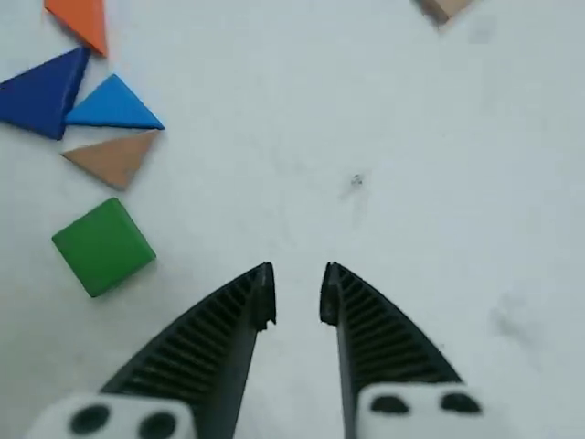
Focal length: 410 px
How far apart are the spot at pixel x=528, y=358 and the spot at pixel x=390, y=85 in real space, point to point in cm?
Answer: About 16.1 cm.
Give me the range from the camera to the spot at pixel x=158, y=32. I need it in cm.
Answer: Its depth is about 20.9 cm.
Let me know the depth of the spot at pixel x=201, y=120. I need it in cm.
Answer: About 21.0 cm from the camera.
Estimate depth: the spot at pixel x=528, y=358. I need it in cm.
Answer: 21.8 cm, roughly.
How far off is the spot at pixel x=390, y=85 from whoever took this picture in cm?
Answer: I'd say 21.6 cm.
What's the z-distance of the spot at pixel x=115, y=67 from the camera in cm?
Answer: Depth: 20.8 cm.
